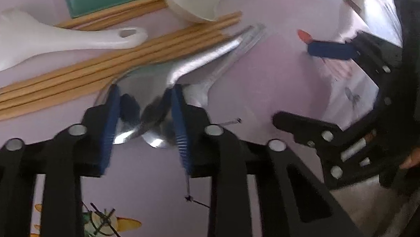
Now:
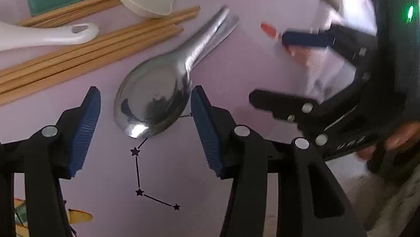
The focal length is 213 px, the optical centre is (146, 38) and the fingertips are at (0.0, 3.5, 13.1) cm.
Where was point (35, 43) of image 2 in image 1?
[79, 46]
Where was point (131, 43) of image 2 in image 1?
[179, 49]
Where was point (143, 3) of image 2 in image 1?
[189, 8]
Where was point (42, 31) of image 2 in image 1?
[86, 34]
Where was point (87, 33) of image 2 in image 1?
[134, 38]
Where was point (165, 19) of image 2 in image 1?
[210, 25]
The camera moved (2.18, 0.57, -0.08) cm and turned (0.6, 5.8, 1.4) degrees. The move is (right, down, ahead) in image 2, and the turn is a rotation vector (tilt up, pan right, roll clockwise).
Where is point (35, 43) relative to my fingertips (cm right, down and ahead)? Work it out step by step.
Same point in image 1: (79, 46)
Lens distortion: too large to triangulate
Estimated depth ≈ 15.8 cm
Right of the camera ≈ -9.2 cm
Down from the camera ≈ 0.4 cm
Offset = (right, down, depth) - fingertips = (-9.2, 0.4, 15.8) - (0.0, 3.5, 13.1) = (-9.2, -3.1, 2.7) cm
Between the fingers? no
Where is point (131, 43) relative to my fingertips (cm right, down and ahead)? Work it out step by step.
Same point in image 1: (179, 49)
Lens distortion: small
Without the rotation = (179, 49) rotated by (-0.6, -5.8, -1.4) degrees = (157, 51)
Shift in x = 157 - 131 = 26 px
Pixels from centre = 157 - 146 = 11 px
Depth = (focal length * move right - pixels from centre * move ahead) / shift = (213 * 2.18 - 11 * (-0.08)) / 26 = (464.34 - (-0.88)) / 26 = 465.22 / 26 = 17.9 cm
Right of the camera = (x - centre x) * depth / focal length = (131 - 146) * 17.9 / 213 = -1.3 cm
Down from the camera = (y - centre y) * depth / focal length = (43 - 38) * 17.9 / 213 = 0.4 cm
Offset = (right, down, depth) - fingertips = (-1.3, 0.4, 17.9) - (0.0, 3.5, 13.1) = (-1.3, -3.1, 4.8) cm
Between the fingers? no
